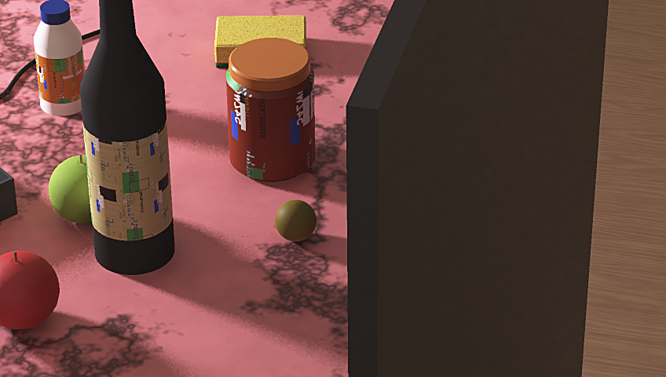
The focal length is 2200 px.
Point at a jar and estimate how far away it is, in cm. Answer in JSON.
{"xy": [271, 109], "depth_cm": 212.1}
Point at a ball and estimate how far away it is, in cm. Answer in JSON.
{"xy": [295, 220], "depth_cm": 207.0}
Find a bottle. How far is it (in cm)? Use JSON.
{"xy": [59, 60], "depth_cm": 223.9}
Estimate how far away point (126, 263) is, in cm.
204.8
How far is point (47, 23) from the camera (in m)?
2.227
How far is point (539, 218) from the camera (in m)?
2.200
